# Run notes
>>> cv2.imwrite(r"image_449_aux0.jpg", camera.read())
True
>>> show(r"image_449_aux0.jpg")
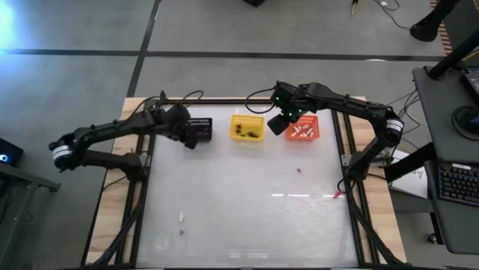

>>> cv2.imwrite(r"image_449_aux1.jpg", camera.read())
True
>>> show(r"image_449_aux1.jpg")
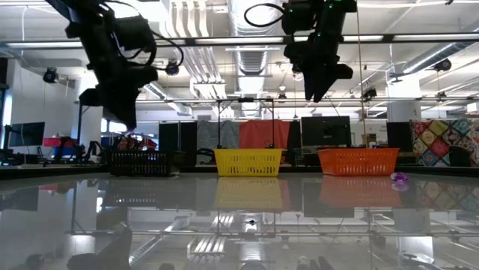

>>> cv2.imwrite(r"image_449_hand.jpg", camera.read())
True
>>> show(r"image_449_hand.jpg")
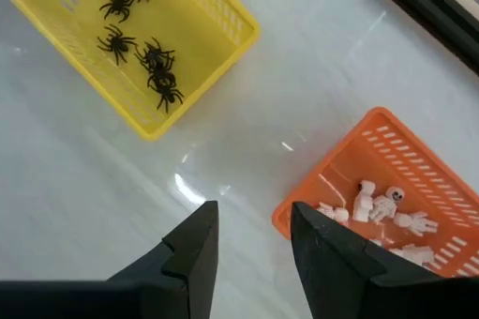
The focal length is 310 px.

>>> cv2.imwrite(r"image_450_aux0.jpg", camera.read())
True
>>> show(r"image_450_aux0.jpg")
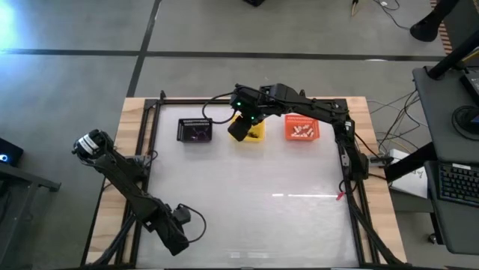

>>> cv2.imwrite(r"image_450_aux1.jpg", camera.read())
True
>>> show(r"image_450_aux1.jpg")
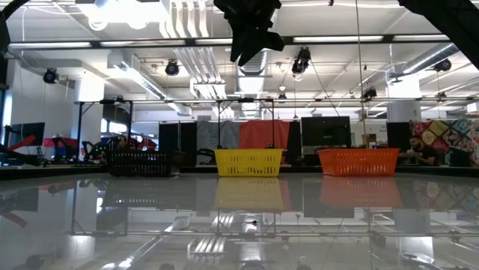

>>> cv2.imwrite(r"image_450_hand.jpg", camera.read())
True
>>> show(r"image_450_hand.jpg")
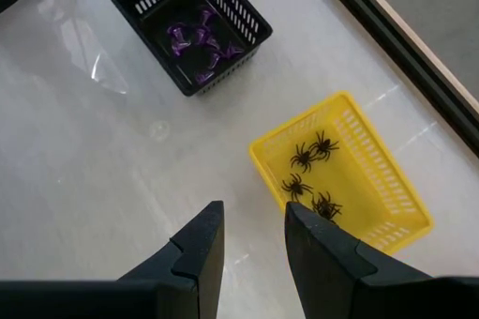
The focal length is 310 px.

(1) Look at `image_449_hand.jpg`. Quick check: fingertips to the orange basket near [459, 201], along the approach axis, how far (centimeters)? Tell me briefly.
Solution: 10.7 cm forward.
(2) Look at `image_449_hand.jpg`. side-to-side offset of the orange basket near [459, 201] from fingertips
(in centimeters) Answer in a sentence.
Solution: It's 16.0 cm to the right.
